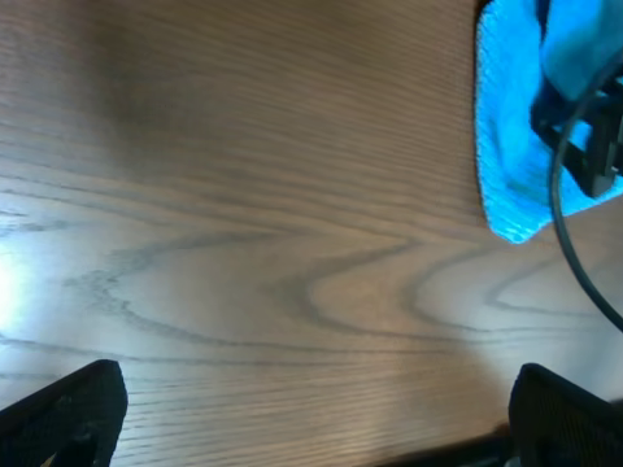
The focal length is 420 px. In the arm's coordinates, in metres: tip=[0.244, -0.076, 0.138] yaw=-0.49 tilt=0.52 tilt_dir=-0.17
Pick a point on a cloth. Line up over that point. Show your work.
Cloth: at (591, 26)
Going straight down, the gripper lands at: (175, 221)
Gap right in the picture ≈ 0.308 m
Gap up in the picture ≈ 0.119 m
Picture right, in the arm's axes = (cos(yaw), sin(yaw)) = (cos(-0.49), sin(-0.49)) = (0.882, -0.471)
Picture up, in the arm's axes = (-sin(yaw), cos(yaw)) = (0.471, 0.882)
Move = gap right × picture right + gap up × picture up = 0.308 × (0.882, -0.471) + 0.119 × (0.471, 0.882) = (0.328, -0.040) m
Goal = tip + move = (0.244, -0.076) + (0.328, -0.040) = (0.572, -0.116) m
Length of the move = √(0.328² + (-0.040)²) = 0.330 m
Lined up to begin with (within 0.02 m)? 0.330 ≥ 0.02, so no
